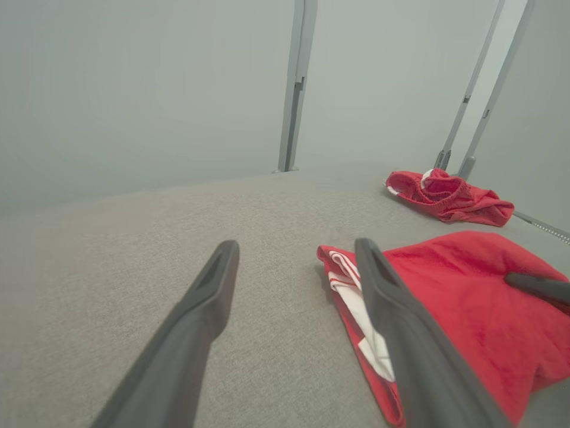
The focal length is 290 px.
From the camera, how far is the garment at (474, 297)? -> 241 millimeters
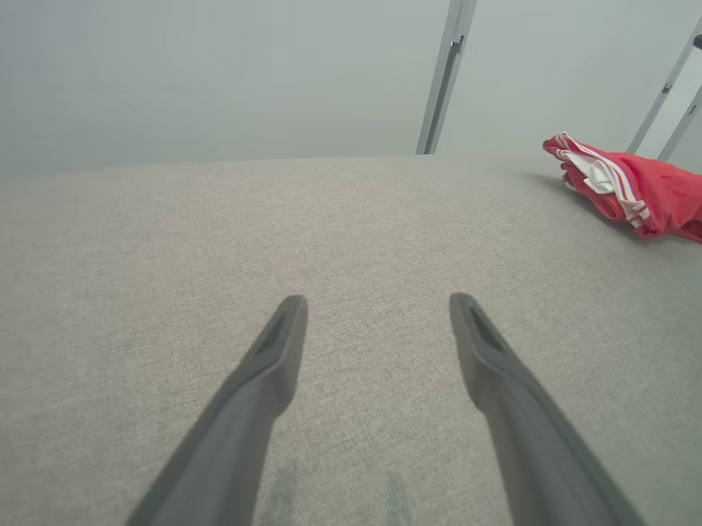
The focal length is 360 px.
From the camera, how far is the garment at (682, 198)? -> 377 millimeters
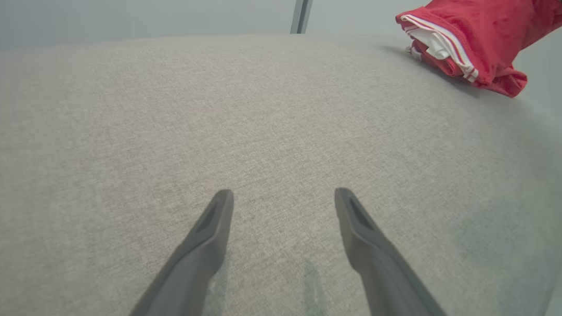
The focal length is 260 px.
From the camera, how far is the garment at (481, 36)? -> 366 millimeters
